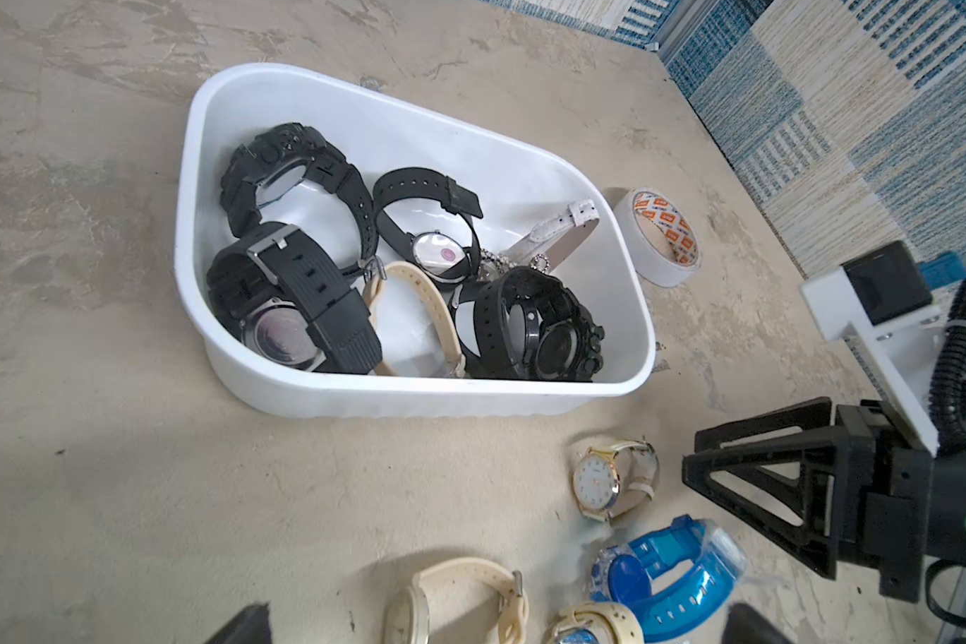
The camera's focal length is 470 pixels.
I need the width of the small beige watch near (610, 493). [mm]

I'd say 40 millimetres.

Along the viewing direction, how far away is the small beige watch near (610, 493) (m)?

Around 0.264 metres.

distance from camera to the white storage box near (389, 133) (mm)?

Close to 271 millimetres.

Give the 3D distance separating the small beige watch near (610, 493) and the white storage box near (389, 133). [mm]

roughly 228 millimetres

